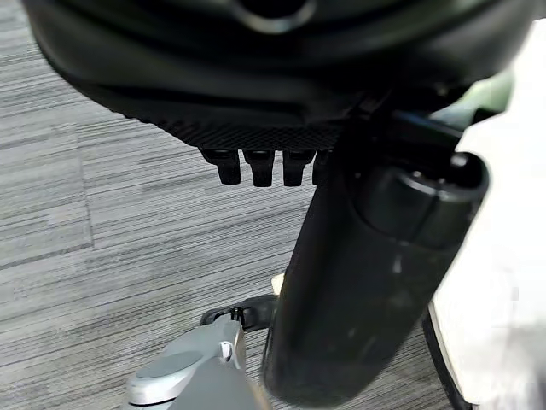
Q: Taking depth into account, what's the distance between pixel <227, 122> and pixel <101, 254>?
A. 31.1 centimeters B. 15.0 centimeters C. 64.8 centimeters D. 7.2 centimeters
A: C. 64.8 centimeters
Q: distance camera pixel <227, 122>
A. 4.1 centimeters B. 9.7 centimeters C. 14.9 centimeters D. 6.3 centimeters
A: D. 6.3 centimeters
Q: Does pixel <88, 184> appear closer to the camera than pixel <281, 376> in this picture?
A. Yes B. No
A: B. No
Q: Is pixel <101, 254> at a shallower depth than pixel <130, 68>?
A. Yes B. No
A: B. No
